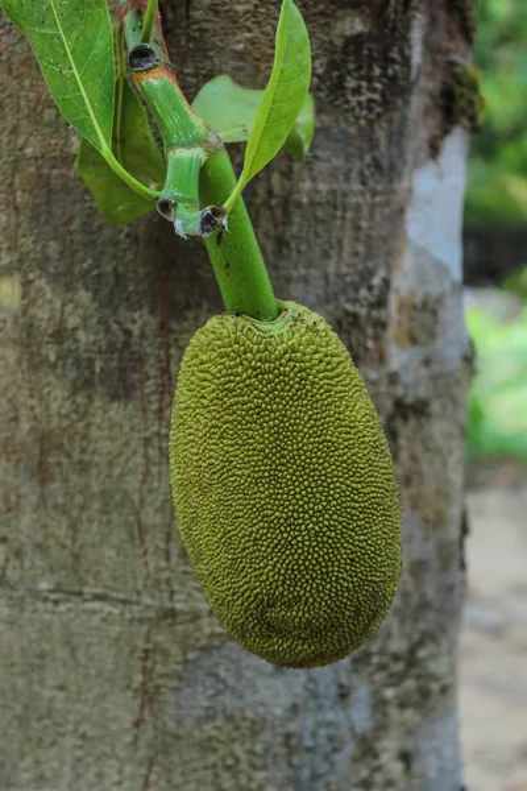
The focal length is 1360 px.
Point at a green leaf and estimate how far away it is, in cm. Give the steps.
Location: (129, 156)
Endpoints: (116, 222), (129, 83)
Size in the image = √((129 - 116)² + (222 - 83)²) = 140 px
Real size ≈ 7.7 cm
Distance from the camera = focal length × real size / size in the image = 1360 × 7.7 / 140 = 74.8 cm
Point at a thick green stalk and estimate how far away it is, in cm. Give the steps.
Location: (236, 248)
Endpoints: (211, 157), (256, 318)
Size in the image = √((256 - 211)² + (318 - 157)²) = 167 px
Real size ≈ 8.4 cm
Distance from the camera = focal length × real size / size in the image = 1360 × 8.4 / 167 = 68.4 cm
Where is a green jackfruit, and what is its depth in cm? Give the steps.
Location: (283, 487)
Endpoints: (249, 318), (320, 663)
Size in the image = √((320 - 249)² + (663 - 318)²) = 352 px
Real size ≈ 17.2 cm
Distance from the camera = focal length × real size / size in the image = 1360 × 17.2 / 352 = 66.5 cm
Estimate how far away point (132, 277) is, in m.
0.806
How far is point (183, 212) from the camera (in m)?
0.641
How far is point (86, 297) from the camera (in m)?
0.810
